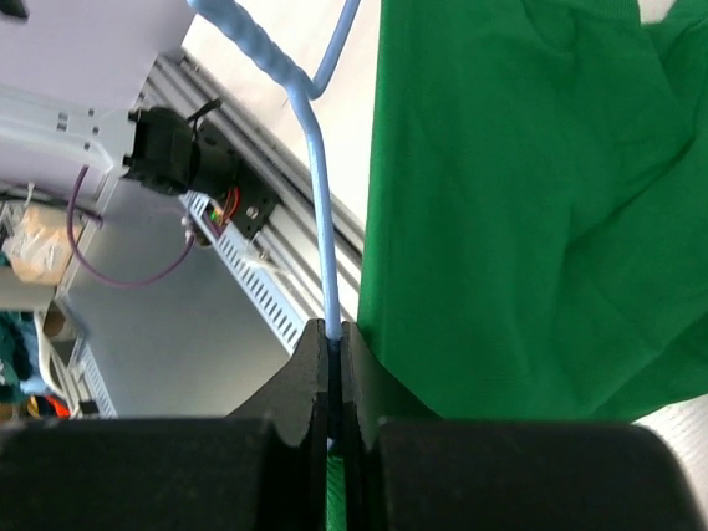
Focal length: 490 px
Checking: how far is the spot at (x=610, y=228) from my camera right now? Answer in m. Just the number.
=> 0.332
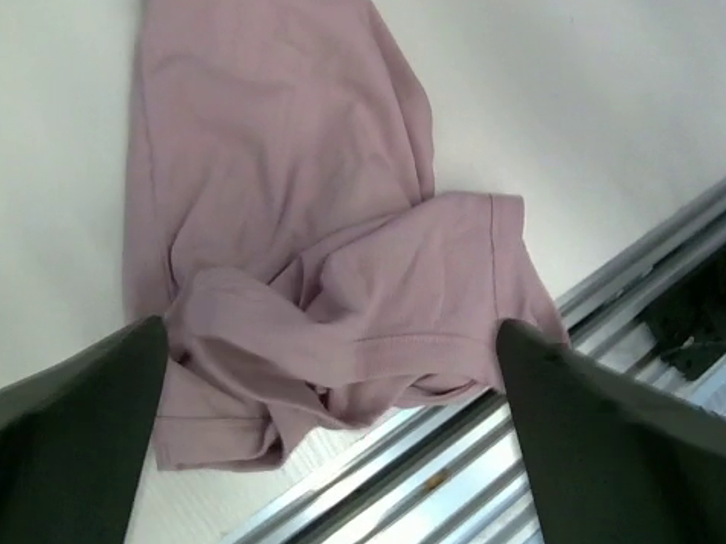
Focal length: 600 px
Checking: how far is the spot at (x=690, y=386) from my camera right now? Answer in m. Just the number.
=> 0.493
